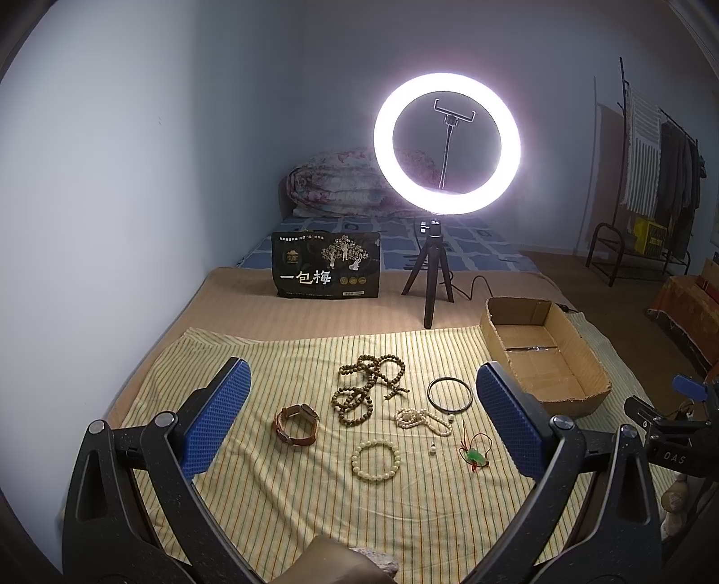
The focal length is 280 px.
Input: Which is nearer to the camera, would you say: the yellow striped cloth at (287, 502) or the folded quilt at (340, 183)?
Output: the yellow striped cloth
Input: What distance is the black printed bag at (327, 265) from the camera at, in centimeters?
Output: 59 centimeters
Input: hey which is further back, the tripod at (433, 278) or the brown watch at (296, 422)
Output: the tripod
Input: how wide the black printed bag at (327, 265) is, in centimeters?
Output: 15 centimeters
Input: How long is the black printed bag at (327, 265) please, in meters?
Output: 0.24 meters
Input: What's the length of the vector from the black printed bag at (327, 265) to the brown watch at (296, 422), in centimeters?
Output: 35 centimeters
